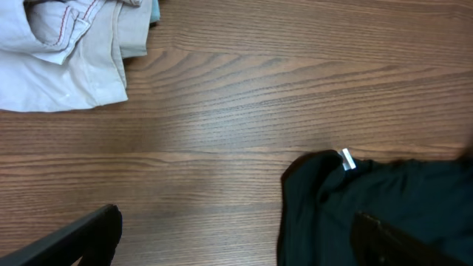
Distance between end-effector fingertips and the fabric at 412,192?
0.373 m.

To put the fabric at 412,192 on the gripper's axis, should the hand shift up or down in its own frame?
Down.

